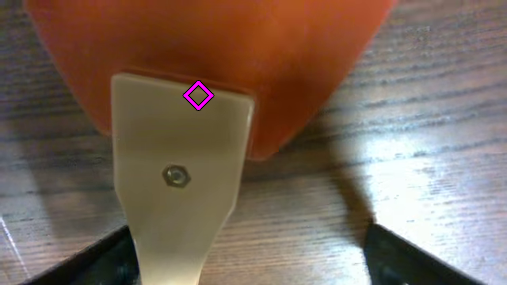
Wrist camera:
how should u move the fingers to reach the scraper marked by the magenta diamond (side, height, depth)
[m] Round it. left: 0.01, up: 0.06, back: 0.01
